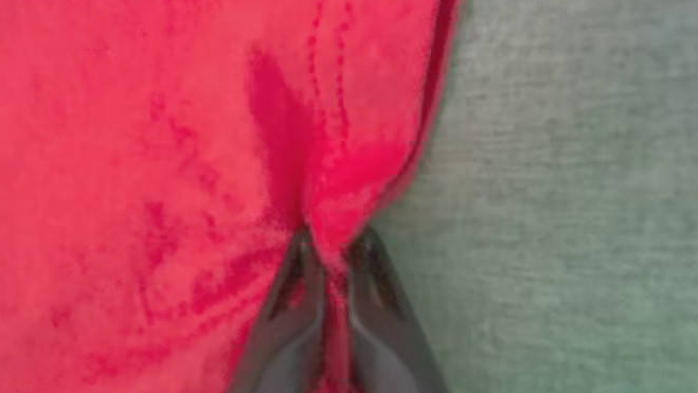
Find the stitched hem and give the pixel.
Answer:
(441, 48)
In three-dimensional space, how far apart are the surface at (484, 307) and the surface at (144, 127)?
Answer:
7.5 cm
